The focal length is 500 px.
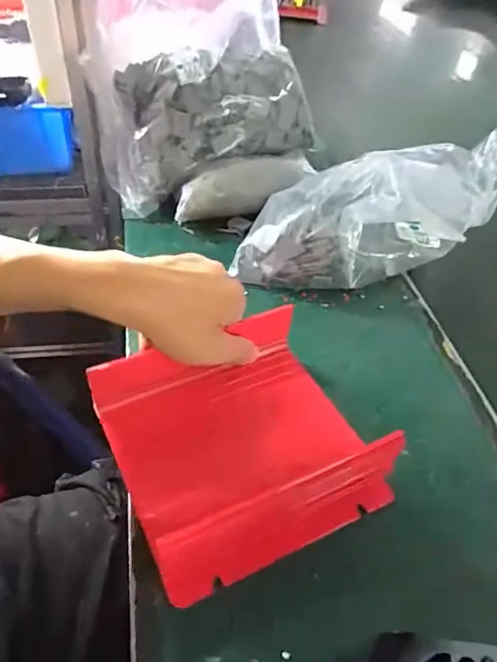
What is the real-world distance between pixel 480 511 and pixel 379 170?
288 millimetres

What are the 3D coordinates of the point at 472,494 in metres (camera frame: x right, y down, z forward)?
(0.152, 0.113, 0.346)

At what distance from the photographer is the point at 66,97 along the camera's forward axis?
55.8 cm

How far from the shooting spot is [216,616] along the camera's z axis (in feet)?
0.926

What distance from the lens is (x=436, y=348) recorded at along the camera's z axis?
444mm

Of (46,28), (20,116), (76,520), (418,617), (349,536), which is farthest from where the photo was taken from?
(20,116)

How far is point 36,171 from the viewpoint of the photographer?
628 mm

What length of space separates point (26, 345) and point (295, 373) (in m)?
0.993

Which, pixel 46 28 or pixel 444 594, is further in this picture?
pixel 46 28

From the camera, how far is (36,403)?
1043 millimetres

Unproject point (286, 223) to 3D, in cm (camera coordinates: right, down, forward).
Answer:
(3.4, -10.1, 47.8)

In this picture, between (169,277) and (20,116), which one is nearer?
(169,277)

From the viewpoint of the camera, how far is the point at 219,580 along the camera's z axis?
29.7cm

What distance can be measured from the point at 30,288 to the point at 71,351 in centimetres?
97.6

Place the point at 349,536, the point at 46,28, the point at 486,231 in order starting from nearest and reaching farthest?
the point at 349,536 → the point at 46,28 → the point at 486,231

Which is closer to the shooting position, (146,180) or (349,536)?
(349,536)

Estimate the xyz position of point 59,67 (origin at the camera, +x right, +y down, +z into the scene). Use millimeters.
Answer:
(-204, -282, 530)

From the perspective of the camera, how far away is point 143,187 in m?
0.569

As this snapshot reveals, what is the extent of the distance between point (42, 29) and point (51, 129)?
0.111 m

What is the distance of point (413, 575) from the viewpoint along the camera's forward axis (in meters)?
0.303

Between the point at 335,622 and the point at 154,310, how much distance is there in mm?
211

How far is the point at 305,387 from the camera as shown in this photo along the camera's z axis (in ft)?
1.298

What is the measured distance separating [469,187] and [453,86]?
765 mm
